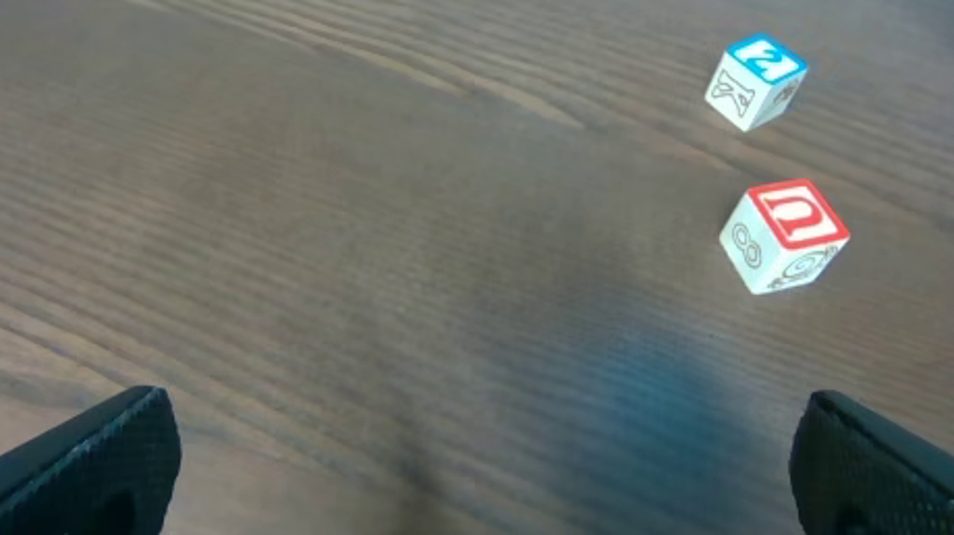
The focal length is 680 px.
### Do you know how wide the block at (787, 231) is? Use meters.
0.042 meters

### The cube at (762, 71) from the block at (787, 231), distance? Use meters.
0.094 meters

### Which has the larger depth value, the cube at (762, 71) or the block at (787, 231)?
The cube

